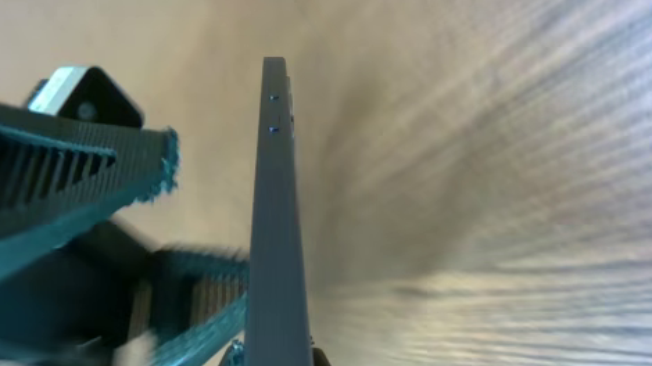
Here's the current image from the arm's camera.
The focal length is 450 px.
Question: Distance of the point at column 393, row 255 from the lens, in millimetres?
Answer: 331

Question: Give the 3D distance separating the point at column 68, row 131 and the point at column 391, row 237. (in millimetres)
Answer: 247

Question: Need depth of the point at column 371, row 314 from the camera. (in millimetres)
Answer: 349

